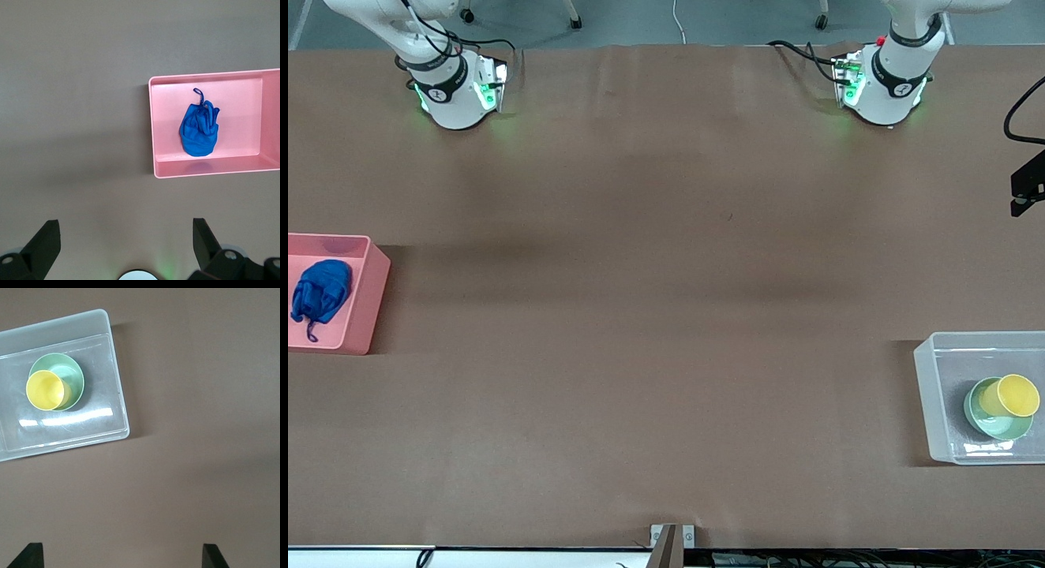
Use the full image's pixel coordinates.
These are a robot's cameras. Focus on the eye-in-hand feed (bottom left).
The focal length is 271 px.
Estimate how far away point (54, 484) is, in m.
0.64
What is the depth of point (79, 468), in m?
0.63
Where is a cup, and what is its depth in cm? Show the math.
Location: (47, 390)
Edges: (45, 370), (45, 410)
Apparent size = 410 - 370 = 40 px
Real size ≈ 7.6 cm
Depth = focal length * real size / apparent size = 271 * 7.6 / 40 = 51.5 cm
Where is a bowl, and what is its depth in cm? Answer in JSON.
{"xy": [71, 375], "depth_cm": 60.2}
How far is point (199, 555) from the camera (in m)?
0.65
